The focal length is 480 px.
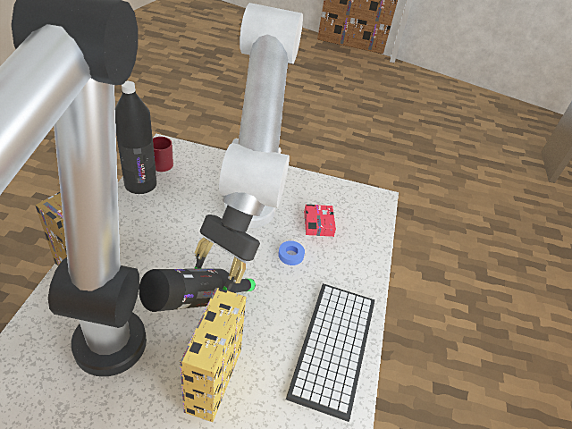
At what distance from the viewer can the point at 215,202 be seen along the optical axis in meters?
1.337

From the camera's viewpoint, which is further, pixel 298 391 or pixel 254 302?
pixel 254 302

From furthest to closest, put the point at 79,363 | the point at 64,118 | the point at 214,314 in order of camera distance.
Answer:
1. the point at 79,363
2. the point at 214,314
3. the point at 64,118

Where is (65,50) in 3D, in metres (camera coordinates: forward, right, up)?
(0.584, -0.266, 0.198)

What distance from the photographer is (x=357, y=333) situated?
1.069m

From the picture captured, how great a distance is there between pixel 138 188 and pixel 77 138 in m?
0.645

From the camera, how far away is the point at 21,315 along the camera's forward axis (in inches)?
40.39

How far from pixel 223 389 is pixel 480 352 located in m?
1.504

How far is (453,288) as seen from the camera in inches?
90.81

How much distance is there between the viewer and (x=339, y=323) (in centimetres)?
108.4

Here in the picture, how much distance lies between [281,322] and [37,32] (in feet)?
2.433

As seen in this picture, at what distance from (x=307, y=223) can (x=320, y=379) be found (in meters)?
0.429

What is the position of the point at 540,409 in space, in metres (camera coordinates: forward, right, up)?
(1.914, 1.006, -0.773)

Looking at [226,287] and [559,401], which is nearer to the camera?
[226,287]

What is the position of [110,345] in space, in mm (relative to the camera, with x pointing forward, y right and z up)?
(931, -338, -252)

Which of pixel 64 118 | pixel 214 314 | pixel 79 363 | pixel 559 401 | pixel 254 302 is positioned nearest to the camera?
pixel 64 118

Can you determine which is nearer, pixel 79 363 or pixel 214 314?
pixel 214 314

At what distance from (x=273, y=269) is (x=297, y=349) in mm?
221

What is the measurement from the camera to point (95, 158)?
0.699m

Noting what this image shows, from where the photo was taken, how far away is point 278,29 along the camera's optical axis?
1.005 meters

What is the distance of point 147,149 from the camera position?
1.240 metres

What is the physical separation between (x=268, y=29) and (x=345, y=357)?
2.319ft

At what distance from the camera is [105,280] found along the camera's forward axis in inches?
32.27
